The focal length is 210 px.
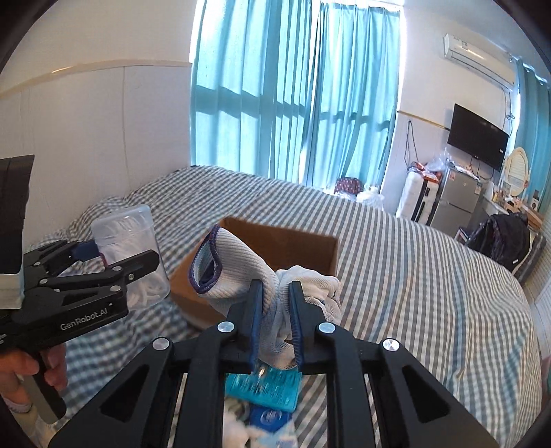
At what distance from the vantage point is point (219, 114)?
1.047 metres

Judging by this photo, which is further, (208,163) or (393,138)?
(393,138)

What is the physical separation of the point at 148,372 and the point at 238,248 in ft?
0.287

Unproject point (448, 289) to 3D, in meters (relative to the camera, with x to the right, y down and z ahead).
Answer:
(0.395, 0.132, 0.349)

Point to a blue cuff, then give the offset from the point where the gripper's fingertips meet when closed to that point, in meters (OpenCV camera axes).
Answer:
[240,272], offset (-0.021, -0.013, -0.008)

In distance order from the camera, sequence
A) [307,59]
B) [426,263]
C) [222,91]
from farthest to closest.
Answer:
[307,59]
[222,91]
[426,263]

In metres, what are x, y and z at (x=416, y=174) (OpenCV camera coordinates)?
(1.199, -0.486, 1.471)

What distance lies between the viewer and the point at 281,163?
1.820 metres

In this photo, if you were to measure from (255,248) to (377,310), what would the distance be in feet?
0.860

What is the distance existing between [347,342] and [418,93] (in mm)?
2319

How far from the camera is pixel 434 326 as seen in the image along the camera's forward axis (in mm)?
284

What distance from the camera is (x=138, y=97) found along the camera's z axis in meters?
0.533

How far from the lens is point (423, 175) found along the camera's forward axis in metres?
1.417

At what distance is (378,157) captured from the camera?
1.985 metres

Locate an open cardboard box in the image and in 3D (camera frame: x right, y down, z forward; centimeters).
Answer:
(293, 241), at (3.3, 1.8, 37.9)

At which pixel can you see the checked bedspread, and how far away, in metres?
[413,275], 0.392 metres

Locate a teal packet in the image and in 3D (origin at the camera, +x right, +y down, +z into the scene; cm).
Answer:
[265, 385], at (-1.3, 20.1, 22.4)

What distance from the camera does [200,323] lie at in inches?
10.95

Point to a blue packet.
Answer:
(269, 418)

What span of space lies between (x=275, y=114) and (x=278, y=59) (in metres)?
0.451

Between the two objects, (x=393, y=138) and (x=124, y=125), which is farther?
(x=393, y=138)

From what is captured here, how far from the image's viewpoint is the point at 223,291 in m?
0.118
